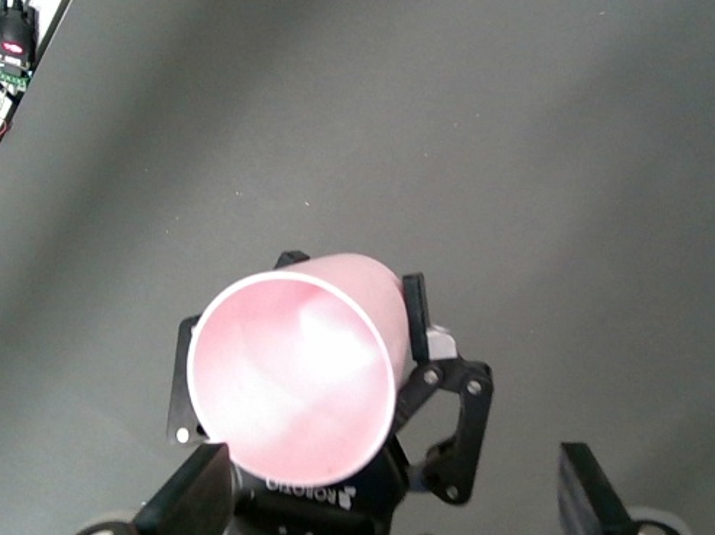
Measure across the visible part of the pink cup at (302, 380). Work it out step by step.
Physical size: about 7.4 cm
Edges: (282, 268), (321, 485)
Size in the image = sqrt((321 - 282)^2 + (485 - 268)^2) = 220 px
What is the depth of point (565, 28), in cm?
50.8
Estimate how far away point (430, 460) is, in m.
0.232
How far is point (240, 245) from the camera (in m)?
0.626
